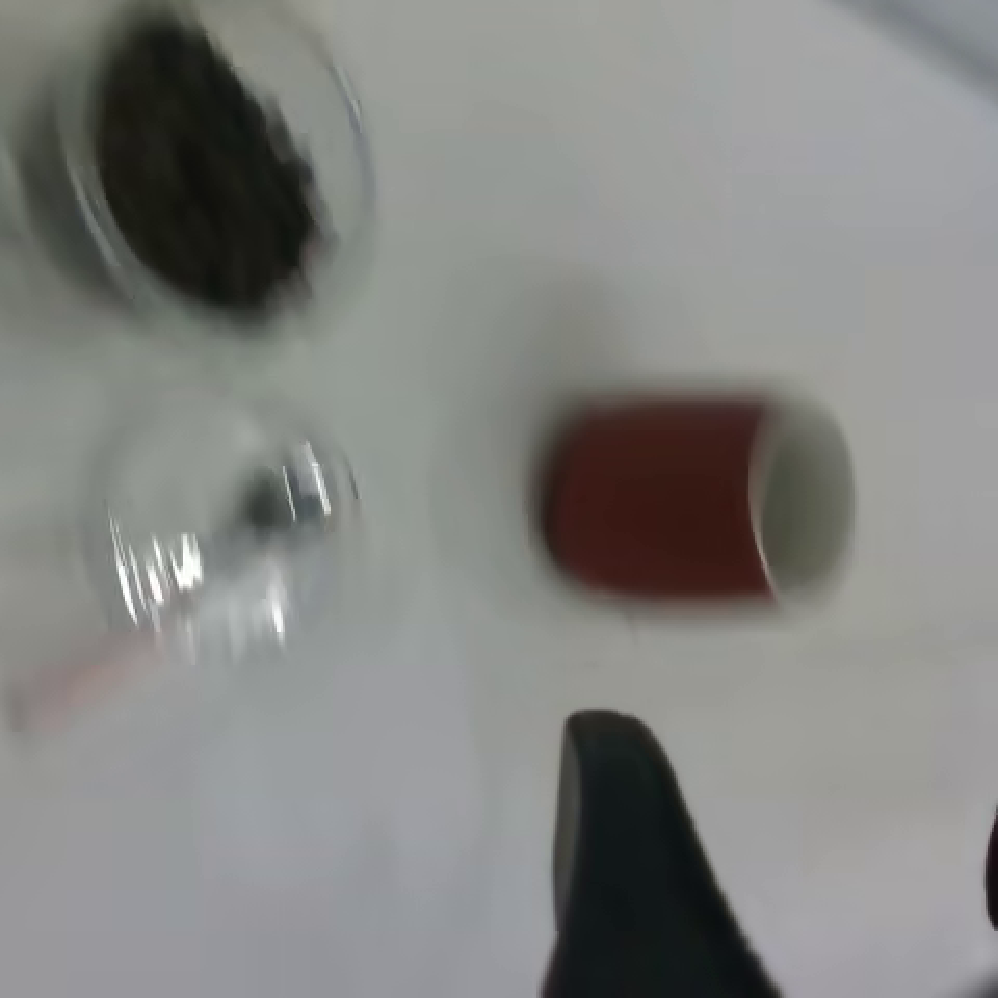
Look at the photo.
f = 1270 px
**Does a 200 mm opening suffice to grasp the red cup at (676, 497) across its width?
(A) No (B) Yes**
B

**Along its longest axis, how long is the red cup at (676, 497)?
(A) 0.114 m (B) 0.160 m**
A

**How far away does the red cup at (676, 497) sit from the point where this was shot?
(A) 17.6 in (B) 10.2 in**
A

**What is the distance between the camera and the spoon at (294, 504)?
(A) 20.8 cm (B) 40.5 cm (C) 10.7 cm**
B

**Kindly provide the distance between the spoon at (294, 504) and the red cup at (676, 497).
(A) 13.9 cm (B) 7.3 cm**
A

